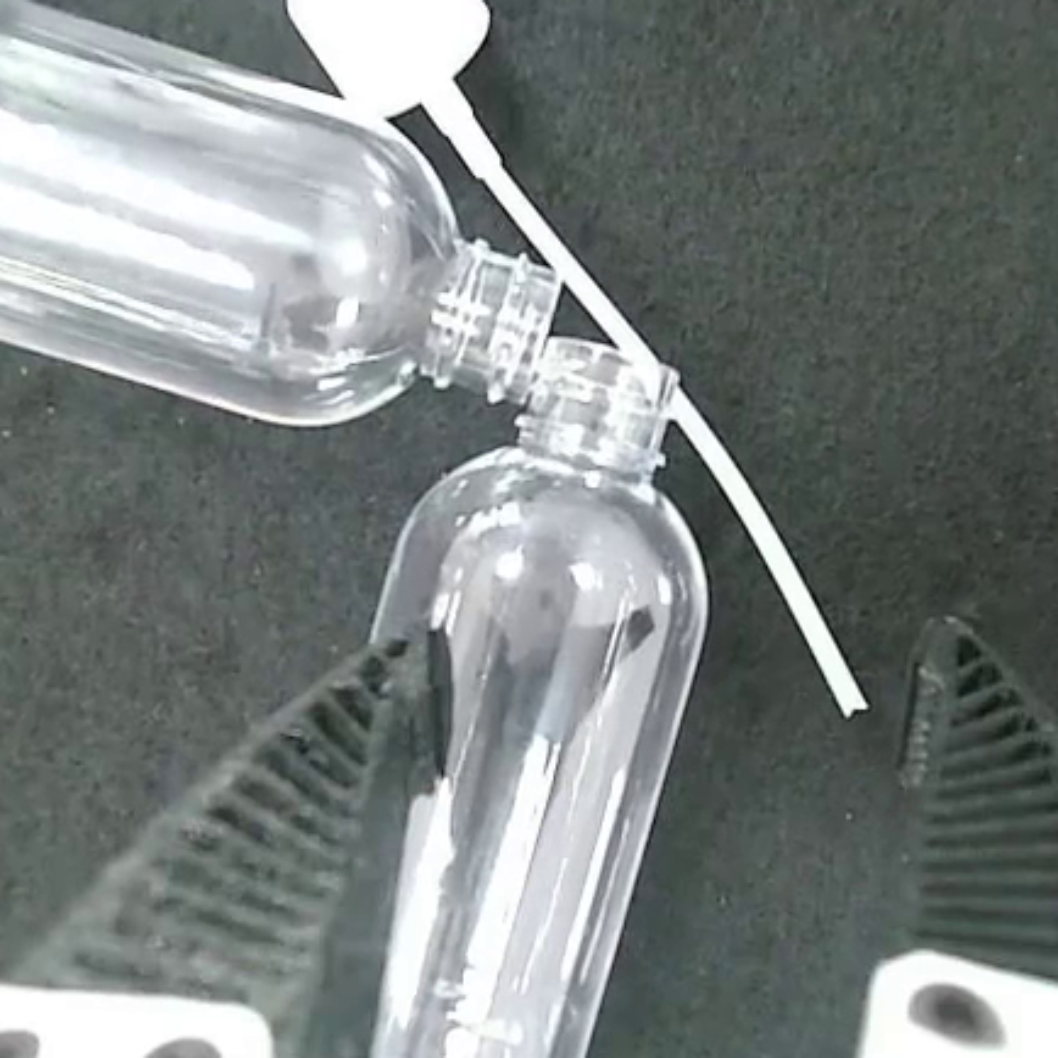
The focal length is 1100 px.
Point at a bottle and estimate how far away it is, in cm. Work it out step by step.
Location: (23, 174)
Edges: (99, 368), (195, 56)
Size in pixels = √((195 - 99)² + (368 - 56)²) = 326 px
Actual size ≈ 4.1 cm
Depth = focal length × actual size / size in pixels = 1100 × 4.1 / 326 = 13.8 cm
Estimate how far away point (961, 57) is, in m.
0.17
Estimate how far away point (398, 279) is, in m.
0.14
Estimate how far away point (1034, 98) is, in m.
0.18
